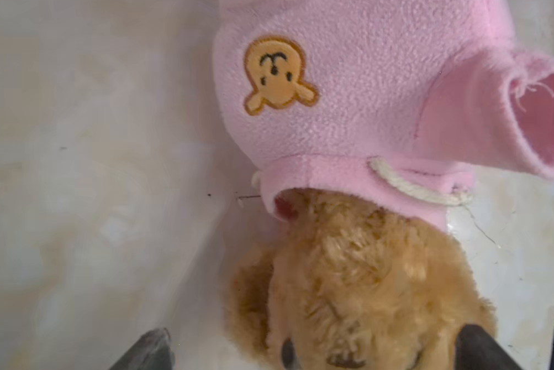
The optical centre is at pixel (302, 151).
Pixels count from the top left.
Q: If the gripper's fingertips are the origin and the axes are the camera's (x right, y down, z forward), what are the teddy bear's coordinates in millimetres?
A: (28, -70, 53)
